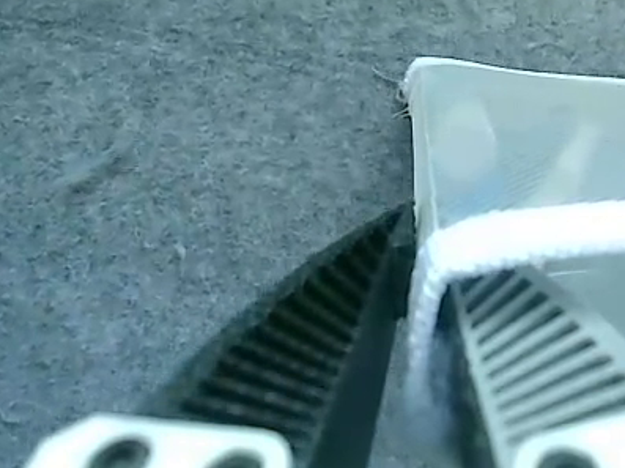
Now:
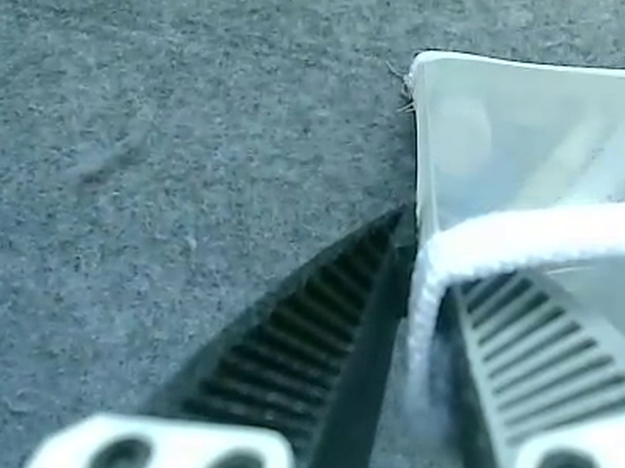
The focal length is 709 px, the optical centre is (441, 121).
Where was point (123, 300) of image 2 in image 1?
[114, 309]
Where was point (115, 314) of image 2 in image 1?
[106, 323]
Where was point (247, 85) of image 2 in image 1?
[233, 93]
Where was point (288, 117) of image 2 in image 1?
[275, 123]
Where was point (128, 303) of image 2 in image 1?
[118, 312]
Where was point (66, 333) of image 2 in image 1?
[58, 343]
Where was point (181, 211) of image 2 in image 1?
[170, 220]
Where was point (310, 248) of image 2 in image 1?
[300, 254]
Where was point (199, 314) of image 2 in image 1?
[190, 322]
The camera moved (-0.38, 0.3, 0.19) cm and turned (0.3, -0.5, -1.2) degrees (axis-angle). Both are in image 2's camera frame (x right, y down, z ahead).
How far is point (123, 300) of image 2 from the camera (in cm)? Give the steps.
In image 1: (114, 309)
Lens distortion: small
Without the rotation = (114, 309) rotated by (-0.3, 0.5, 1.2) degrees = (117, 305)
Shift in x = 117 − 123 = -6 px, too small to triangulate
Depth ≈ 28.1 cm
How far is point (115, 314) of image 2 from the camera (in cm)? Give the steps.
In image 1: (106, 323)
Lens distortion: small
Without the rotation = (106, 323) rotated by (-0.3, 0.5, 1.2) degrees = (109, 319)
Shift in x = 109 − 115 = -6 px, too small to triangulate
Depth ≈ 28.1 cm
